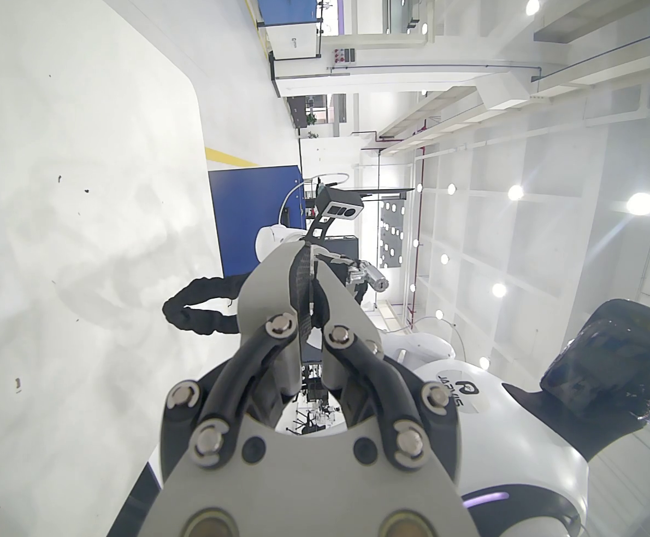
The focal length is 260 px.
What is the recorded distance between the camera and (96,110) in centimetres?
27.6

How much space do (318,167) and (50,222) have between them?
290.55 inches

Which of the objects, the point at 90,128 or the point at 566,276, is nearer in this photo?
the point at 90,128

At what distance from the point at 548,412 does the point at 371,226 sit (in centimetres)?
686.2

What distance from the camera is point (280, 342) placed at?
0.281 ft

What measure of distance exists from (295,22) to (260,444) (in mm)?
5518

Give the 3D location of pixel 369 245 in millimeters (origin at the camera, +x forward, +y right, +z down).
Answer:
(7204, 1212, -620)

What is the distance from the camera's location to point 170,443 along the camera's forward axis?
0.063 metres

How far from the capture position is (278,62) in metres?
4.701

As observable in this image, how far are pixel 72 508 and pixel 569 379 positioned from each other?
687 millimetres

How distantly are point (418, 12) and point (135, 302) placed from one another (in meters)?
6.631

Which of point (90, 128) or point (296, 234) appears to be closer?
point (90, 128)

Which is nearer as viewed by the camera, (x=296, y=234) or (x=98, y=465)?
(x=98, y=465)

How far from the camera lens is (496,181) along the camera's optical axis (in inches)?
189.52

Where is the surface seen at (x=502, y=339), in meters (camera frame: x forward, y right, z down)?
(4.732, 3.191, 1.281)

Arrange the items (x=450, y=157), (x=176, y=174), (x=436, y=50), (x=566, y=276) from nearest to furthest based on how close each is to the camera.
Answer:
(x=176, y=174)
(x=566, y=276)
(x=436, y=50)
(x=450, y=157)

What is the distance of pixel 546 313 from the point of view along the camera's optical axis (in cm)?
397.2

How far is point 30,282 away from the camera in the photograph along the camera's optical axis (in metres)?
0.197

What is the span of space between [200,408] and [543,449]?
0.490 meters

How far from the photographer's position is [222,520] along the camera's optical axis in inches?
1.83

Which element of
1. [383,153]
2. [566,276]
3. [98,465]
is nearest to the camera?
[98,465]

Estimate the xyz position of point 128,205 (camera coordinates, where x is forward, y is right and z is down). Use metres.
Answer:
(0.331, -0.265, -0.084)

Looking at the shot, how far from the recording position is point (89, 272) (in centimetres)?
26.3
